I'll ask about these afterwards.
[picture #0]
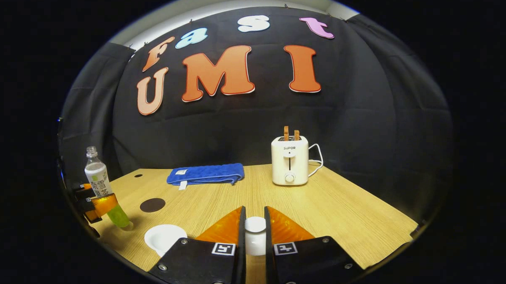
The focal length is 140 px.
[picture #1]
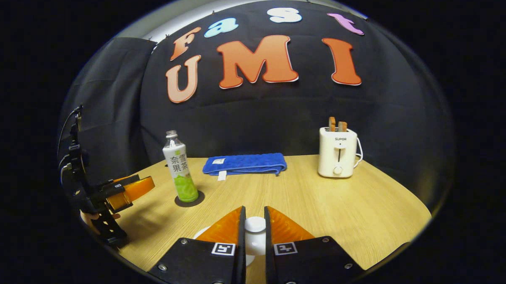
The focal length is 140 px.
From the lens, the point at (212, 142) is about 75.9 centimetres away.
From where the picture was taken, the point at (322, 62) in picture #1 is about 48.0 centimetres away.
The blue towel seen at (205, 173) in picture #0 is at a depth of 56.8 centimetres.
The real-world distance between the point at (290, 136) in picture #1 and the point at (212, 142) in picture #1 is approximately 44.2 centimetres.
